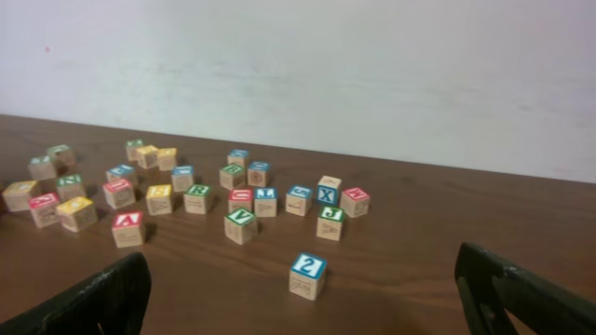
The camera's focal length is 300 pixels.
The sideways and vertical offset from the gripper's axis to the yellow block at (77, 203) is 282 mm to the left and 133 mm down.
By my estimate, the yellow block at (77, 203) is 386 mm from the camera.
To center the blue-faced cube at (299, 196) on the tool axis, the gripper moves 4 mm to the right and 143 mm down.
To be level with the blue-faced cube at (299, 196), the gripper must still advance 295 mm.
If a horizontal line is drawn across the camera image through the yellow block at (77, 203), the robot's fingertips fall below it.
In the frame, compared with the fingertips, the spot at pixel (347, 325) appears lower.
